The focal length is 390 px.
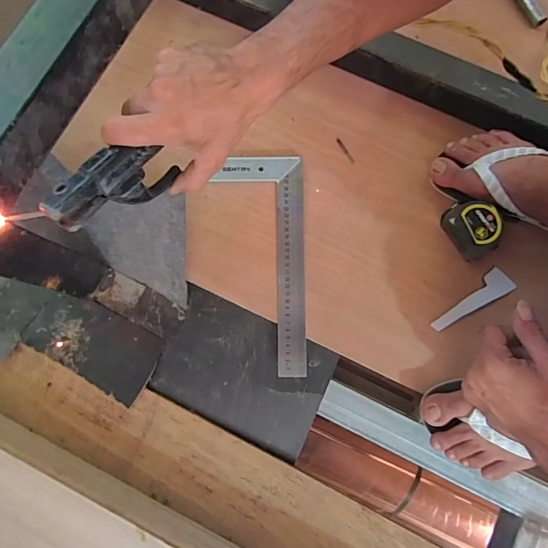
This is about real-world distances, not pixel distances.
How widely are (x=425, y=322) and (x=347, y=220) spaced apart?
0.175 m

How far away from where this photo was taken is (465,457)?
472 millimetres

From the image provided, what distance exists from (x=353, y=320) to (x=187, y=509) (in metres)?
0.322

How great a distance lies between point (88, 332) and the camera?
21.28 inches

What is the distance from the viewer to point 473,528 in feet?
3.170

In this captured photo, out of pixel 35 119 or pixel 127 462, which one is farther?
pixel 127 462

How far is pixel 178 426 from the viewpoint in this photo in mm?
518

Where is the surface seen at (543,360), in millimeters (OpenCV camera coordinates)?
(267, 86, 390)

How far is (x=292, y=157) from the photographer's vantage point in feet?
1.858

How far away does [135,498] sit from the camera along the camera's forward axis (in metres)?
0.481

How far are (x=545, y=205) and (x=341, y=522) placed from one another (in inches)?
18.46

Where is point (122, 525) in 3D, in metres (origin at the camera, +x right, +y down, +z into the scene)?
(-0.165, 0.273, 0.429)

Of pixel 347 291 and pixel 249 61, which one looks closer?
pixel 249 61

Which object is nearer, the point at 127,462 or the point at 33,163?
the point at 33,163

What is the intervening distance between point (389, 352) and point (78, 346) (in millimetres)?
417

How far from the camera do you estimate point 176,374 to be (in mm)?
539

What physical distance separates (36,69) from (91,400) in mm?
395

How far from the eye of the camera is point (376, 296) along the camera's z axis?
53.6 centimetres

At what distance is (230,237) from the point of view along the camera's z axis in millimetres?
558

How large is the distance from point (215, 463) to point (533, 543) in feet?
1.371

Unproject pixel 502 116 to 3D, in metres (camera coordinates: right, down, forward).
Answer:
(0.320, -0.220, 0.551)
